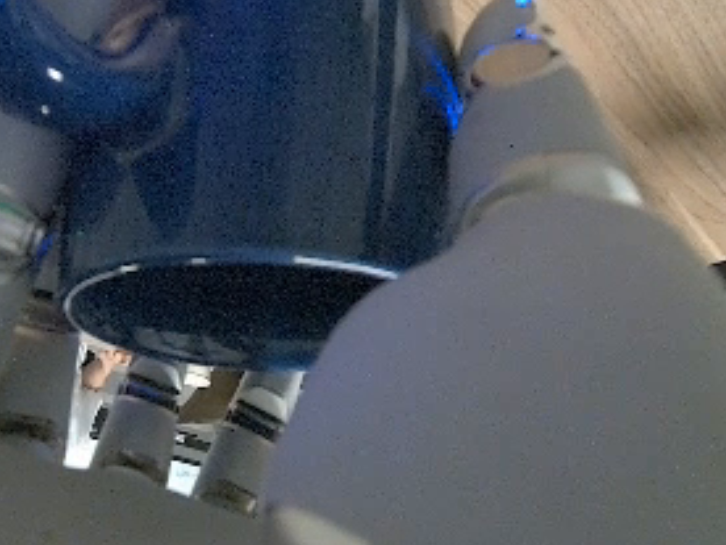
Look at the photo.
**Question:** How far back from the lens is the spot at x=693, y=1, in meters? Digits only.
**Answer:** 0.436

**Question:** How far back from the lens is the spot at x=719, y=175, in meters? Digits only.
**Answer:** 0.597

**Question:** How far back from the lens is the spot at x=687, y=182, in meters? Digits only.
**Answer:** 0.609

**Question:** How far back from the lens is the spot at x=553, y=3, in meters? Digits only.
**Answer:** 0.439

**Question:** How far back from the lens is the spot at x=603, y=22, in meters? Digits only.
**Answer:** 0.452

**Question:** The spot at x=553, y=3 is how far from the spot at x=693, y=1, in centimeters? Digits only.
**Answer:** 8.0

